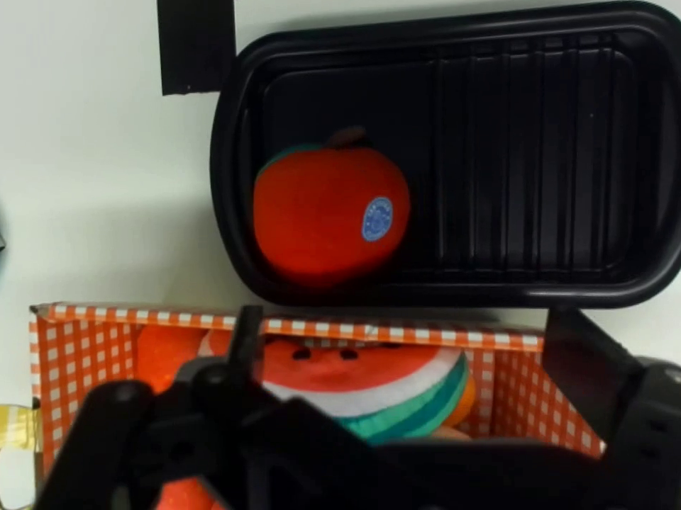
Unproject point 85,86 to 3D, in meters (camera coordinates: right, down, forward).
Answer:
(-0.167, -0.111, 0.329)

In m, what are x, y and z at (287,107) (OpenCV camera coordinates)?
(-0.032, -0.090, 0.314)

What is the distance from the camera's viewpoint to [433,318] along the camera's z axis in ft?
1.057

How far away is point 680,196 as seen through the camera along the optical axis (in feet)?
0.889

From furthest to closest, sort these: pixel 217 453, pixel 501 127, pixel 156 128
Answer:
pixel 156 128 → pixel 501 127 → pixel 217 453

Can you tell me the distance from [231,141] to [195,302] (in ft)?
0.366

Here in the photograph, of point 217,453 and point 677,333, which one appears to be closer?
point 217,453

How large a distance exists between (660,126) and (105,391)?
286 mm

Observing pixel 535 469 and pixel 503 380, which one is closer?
pixel 535 469

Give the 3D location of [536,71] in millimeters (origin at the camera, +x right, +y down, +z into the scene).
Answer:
(107, -101, 295)

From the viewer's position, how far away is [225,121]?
296mm

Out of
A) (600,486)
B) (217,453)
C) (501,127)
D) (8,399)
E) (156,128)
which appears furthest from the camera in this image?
(8,399)

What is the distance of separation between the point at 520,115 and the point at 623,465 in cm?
24.8

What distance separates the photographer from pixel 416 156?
1.015ft

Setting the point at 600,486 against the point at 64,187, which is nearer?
the point at 600,486

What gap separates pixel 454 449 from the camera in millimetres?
97

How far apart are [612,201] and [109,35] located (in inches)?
12.51

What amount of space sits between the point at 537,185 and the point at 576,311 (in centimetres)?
16.7

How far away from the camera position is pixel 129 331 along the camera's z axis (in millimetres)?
303

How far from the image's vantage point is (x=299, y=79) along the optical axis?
31.1 centimetres

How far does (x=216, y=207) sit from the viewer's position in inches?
12.04

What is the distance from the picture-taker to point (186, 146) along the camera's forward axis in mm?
327

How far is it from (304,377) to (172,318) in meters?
0.066
